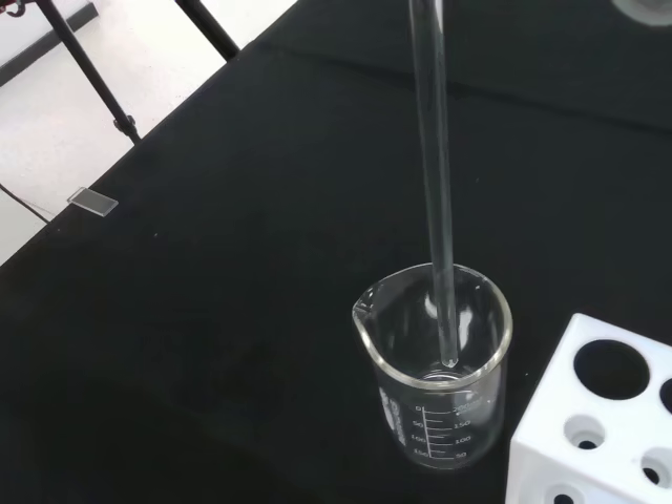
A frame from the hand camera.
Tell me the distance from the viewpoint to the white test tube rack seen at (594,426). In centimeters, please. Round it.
26
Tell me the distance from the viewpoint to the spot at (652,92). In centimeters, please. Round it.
51
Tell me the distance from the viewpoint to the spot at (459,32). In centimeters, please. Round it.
61
